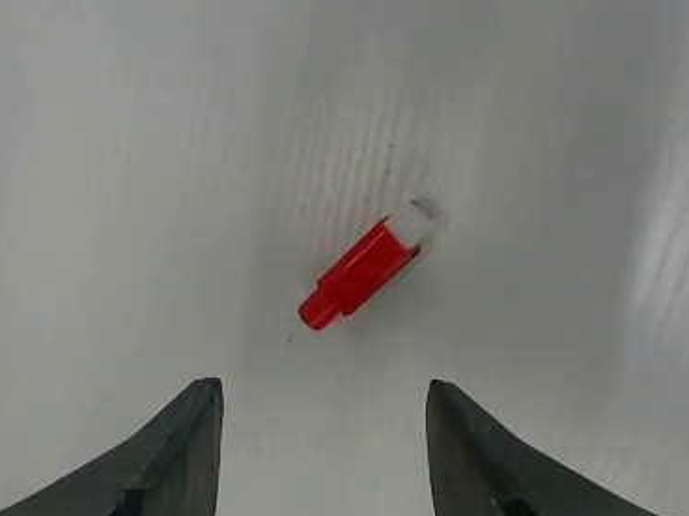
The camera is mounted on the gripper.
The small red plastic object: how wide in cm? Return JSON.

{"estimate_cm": 1}

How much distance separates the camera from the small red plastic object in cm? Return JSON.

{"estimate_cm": 17}

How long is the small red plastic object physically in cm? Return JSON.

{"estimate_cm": 4}

